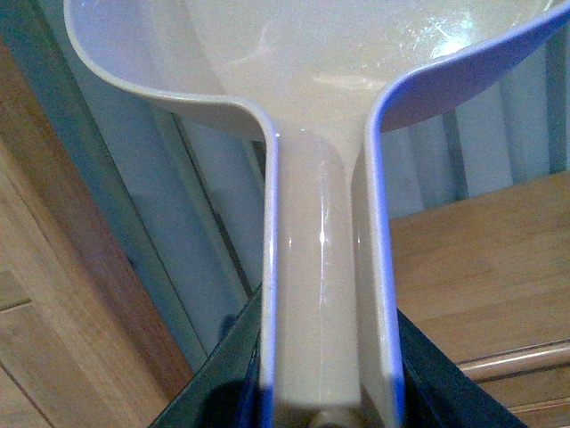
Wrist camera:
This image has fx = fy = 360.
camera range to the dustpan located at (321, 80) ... 17 centimeters
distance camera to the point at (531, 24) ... 8 centimeters
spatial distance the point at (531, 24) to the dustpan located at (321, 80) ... 9 centimeters
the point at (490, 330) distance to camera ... 42 centimeters
